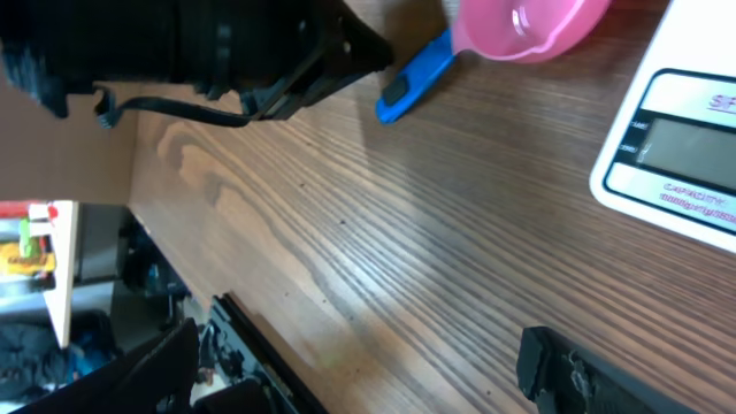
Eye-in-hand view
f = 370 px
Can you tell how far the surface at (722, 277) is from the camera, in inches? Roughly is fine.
About 6 inches
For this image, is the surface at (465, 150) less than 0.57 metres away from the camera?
Yes
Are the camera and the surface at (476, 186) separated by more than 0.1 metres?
Yes
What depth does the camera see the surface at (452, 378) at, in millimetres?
About 250 millimetres
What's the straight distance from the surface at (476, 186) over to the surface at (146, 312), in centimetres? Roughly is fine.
About 257 centimetres
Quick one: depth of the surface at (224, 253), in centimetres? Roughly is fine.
About 46 centimetres
